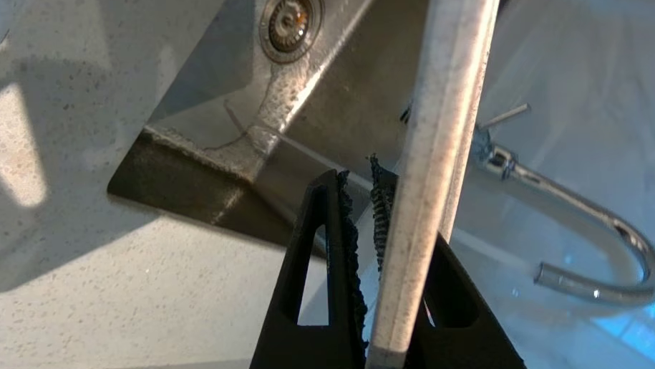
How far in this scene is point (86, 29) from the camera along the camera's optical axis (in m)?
0.26

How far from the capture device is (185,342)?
1.592ft

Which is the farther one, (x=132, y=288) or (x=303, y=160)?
(x=303, y=160)

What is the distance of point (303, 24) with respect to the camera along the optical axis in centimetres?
68.5

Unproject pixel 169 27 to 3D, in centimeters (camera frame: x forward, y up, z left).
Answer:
(29.5, 10.0, 10.2)

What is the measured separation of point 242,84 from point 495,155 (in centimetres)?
36.9

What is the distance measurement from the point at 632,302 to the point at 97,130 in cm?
54.2

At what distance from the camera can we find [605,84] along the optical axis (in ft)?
2.22

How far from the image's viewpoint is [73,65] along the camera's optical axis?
0.26 metres

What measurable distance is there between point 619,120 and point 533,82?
0.13m

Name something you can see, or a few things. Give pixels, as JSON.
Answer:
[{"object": "board", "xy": [451, 84]}]

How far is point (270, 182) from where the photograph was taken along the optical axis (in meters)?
0.74

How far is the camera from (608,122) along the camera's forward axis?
26.05 inches

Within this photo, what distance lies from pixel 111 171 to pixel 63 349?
168 mm

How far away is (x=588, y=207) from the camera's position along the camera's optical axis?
58.7cm

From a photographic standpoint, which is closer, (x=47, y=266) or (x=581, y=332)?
(x=47, y=266)

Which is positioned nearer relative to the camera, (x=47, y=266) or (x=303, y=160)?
(x=47, y=266)

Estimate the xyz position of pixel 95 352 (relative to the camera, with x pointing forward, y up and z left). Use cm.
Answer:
(39.7, -15.0, 20.7)
